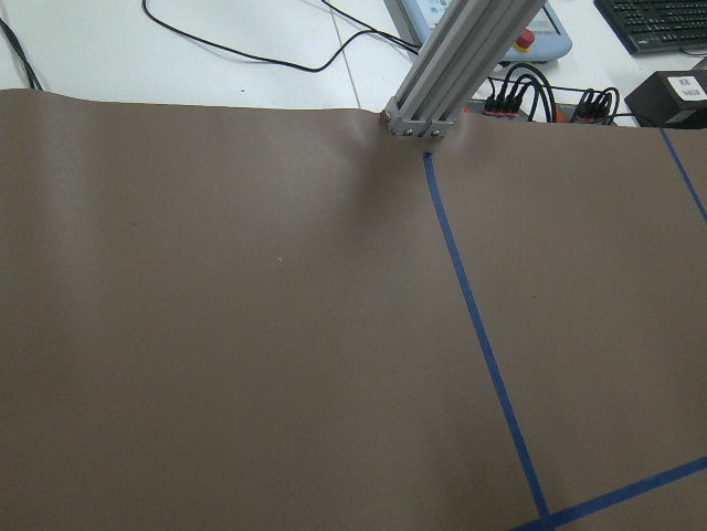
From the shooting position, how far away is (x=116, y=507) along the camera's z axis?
12.44 inches

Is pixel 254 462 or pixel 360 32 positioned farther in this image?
pixel 360 32

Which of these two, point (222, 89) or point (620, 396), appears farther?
point (222, 89)

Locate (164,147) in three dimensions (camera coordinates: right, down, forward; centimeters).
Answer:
(-15.8, -10.0, 42.8)

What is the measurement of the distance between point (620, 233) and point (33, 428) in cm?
58.6

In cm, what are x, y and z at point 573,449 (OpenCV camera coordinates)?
(19.2, 15.9, 44.7)

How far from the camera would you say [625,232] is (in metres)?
0.589

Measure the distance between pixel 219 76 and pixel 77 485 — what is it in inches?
18.53

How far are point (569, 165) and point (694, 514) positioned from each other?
1.236 feet

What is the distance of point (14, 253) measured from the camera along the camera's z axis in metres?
0.355

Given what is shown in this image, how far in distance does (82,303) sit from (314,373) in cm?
17.3

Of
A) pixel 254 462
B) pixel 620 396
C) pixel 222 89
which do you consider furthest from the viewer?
pixel 222 89

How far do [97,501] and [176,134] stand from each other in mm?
286

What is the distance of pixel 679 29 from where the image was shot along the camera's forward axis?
3.429ft

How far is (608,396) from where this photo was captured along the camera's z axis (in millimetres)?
484

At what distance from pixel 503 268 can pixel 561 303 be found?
7.0 cm

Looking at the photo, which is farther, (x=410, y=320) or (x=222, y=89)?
(x=222, y=89)

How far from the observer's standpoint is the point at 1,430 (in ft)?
1.022

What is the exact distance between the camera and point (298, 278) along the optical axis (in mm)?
422

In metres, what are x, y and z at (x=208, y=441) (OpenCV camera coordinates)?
(-0.099, 0.119, 0.349)

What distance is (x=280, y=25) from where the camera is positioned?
684 millimetres

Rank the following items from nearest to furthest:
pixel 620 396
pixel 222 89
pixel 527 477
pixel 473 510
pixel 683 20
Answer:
pixel 473 510
pixel 527 477
pixel 620 396
pixel 222 89
pixel 683 20

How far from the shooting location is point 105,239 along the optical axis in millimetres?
381
